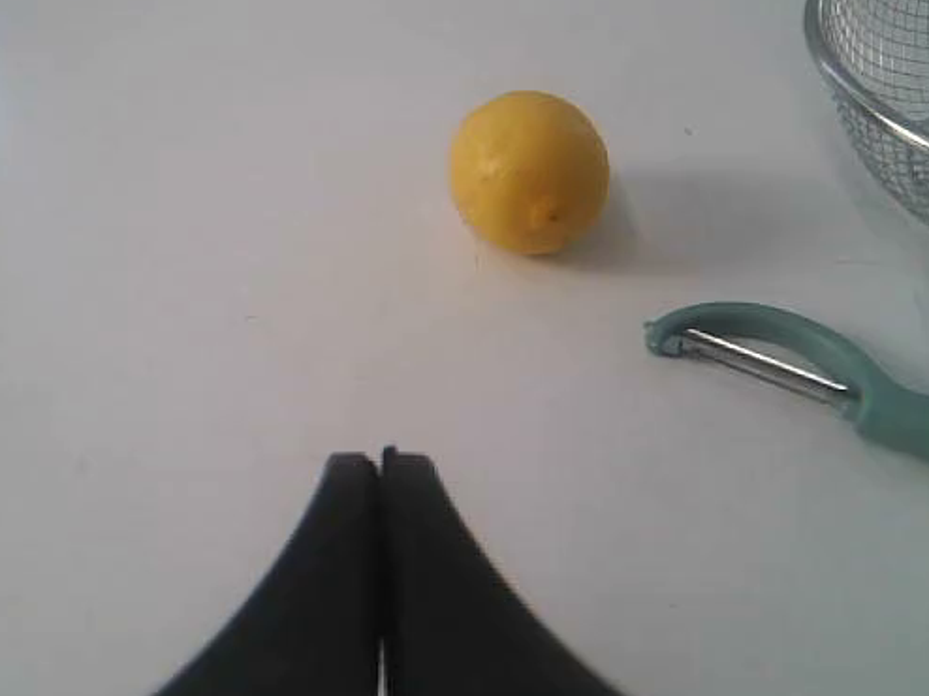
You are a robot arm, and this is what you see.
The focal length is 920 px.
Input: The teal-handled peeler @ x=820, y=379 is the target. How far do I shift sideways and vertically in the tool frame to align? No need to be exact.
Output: Right: 0.13m; down: 0.05m
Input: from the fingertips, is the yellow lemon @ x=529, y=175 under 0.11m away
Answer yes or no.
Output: No
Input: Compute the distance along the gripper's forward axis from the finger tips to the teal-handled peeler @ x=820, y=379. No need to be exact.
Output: 0.14m
